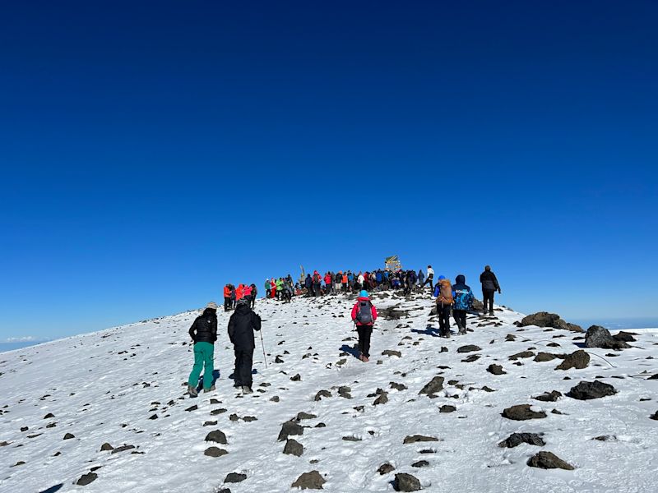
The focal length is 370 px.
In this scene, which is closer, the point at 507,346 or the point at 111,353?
the point at 507,346

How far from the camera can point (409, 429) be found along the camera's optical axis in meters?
8.02

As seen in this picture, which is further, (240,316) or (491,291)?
(491,291)

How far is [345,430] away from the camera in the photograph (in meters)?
8.58

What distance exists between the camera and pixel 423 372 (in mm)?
12406

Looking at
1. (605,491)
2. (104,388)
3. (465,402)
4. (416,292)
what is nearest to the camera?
(605,491)

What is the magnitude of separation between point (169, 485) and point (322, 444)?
9.82 feet

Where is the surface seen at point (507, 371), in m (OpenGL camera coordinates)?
(5.14, -3.61, -10.69)

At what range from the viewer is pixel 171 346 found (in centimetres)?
2642

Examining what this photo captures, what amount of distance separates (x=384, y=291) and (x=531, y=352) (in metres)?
32.2

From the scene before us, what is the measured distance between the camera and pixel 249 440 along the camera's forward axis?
28.6ft

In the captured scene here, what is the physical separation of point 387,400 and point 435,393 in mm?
1309

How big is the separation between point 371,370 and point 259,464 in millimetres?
7749

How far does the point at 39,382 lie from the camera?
22.2 metres

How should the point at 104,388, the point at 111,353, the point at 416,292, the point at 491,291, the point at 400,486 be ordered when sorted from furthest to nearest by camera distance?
the point at 416,292, the point at 111,353, the point at 491,291, the point at 104,388, the point at 400,486

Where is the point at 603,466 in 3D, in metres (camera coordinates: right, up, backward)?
(3.87, -3.10, -5.24)

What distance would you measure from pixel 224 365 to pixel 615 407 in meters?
15.5

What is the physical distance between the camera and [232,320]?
13211 mm

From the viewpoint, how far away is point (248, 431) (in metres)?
9.30

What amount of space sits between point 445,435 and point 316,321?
21.0 metres

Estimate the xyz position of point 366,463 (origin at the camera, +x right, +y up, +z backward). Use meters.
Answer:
(0.69, -3.99, -6.82)

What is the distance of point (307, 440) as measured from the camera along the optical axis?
8.23 metres

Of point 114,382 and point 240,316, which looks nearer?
point 240,316
